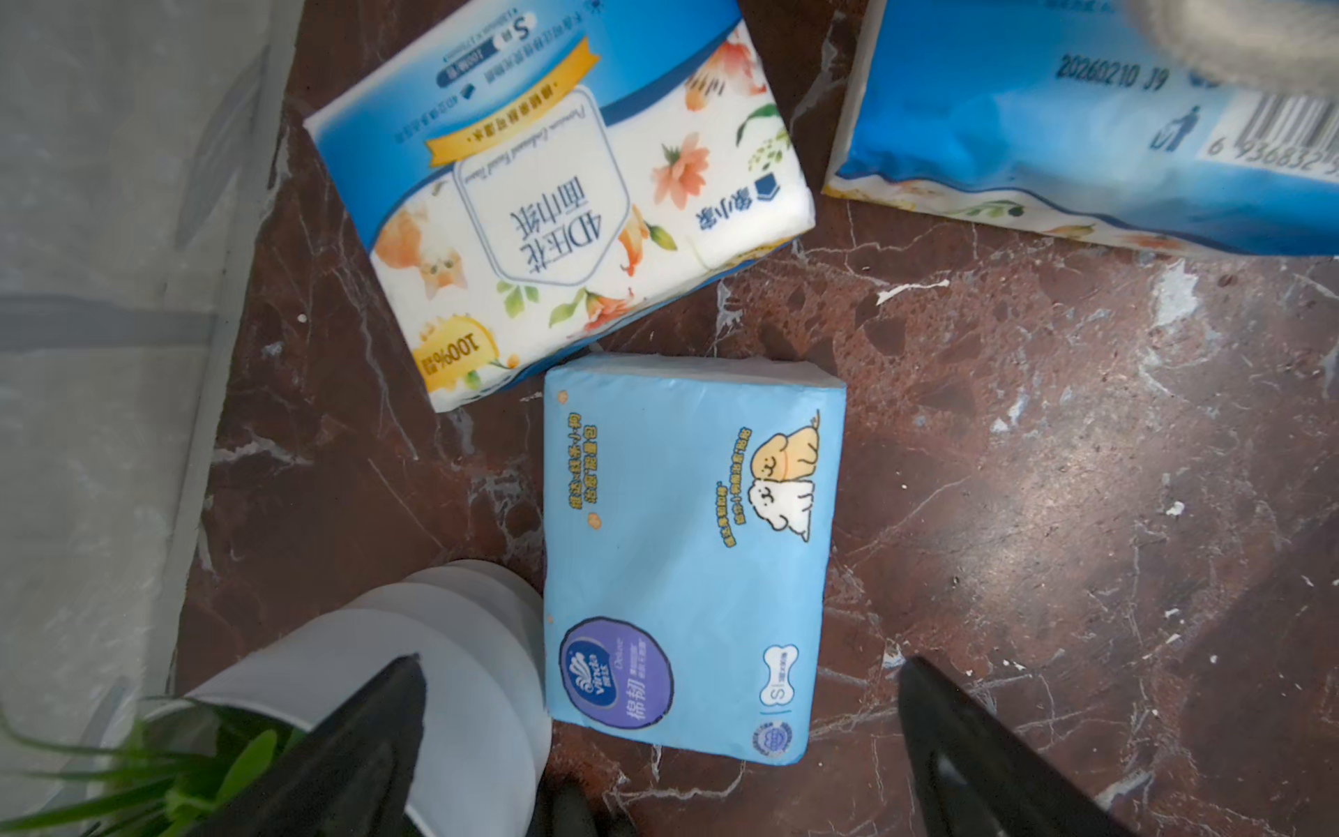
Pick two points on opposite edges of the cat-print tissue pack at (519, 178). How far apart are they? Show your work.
Real size ≈ 12.4 cm
Edges: (366, 248), (761, 69)
Size in pixels = √((761 - 366)² + (248 - 69)²) = 434 px
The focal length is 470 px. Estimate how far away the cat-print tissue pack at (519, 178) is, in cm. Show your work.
Distance from the camera = focal length × real size / size in pixels = 470 × 12.4 / 434 = 13.4 cm
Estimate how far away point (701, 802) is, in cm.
24.9
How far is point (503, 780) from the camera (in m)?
0.16
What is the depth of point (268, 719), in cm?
12.8
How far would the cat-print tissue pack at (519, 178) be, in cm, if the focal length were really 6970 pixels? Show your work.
Distance from the camera = focal length × real size / size in pixels = 6970 × 12.4 / 434 = 199.1 cm
